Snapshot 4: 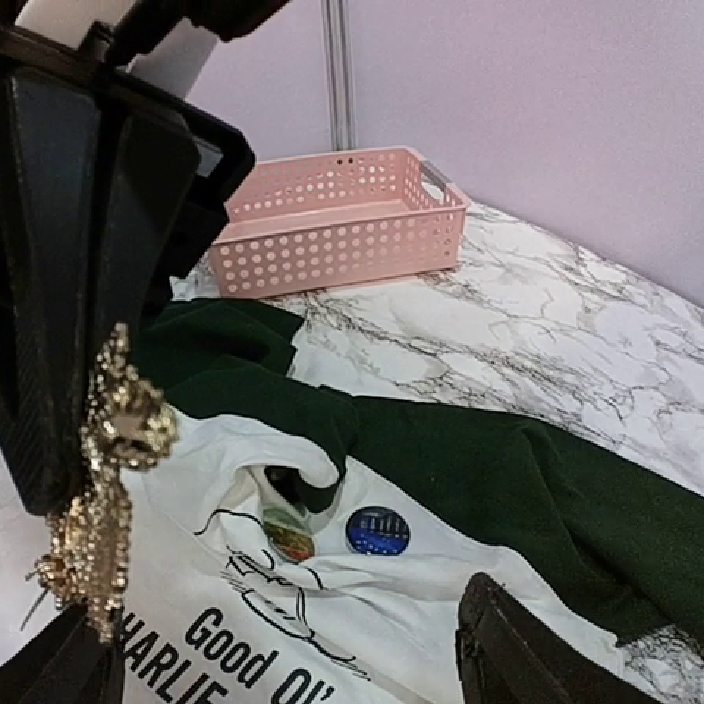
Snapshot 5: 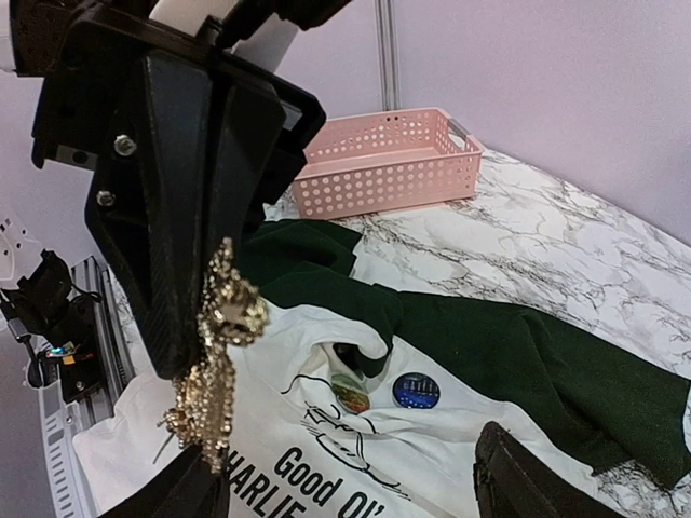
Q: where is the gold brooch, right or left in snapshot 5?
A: Left
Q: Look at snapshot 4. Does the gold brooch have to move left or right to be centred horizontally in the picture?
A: Right
